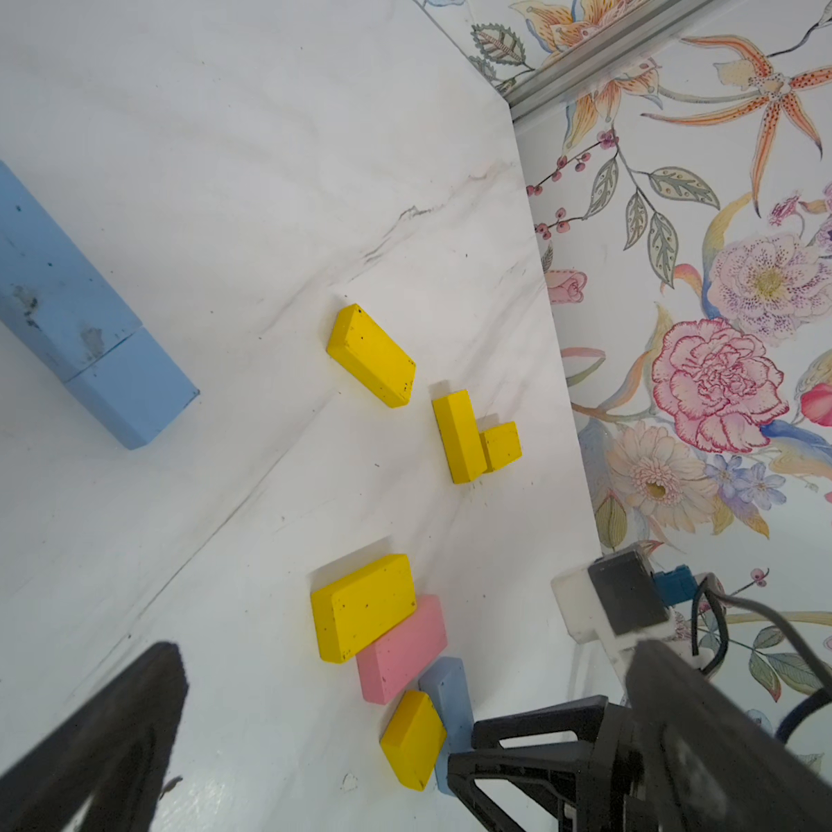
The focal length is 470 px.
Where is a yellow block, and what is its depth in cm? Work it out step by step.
Pixel: (362, 348)
Edges: (336, 322), (411, 393)
Span in pixels = √((411 − 336)² + (393 − 322)²) = 103 px
Physical span ≈ 6.3 cm
Depth = focal length × physical span ÷ span in pixels = 470 × 6.3 ÷ 103 = 28.7 cm
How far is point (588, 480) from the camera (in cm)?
65.8
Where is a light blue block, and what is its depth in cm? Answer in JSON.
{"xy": [135, 391], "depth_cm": 16.4}
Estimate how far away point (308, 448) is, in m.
0.240
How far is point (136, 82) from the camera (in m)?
0.202
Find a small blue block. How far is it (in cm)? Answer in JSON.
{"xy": [440, 683], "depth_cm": 26.2}
